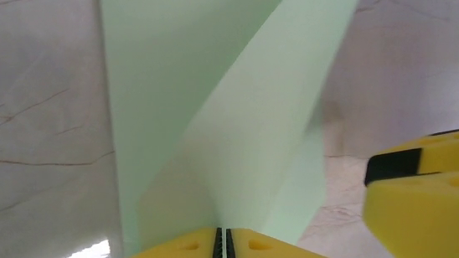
> Gripper aimed at the paper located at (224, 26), within 2 centimetres? (yes/no)
no
> From where this photo was taken, how far away is the paper?
approximately 12.3 centimetres
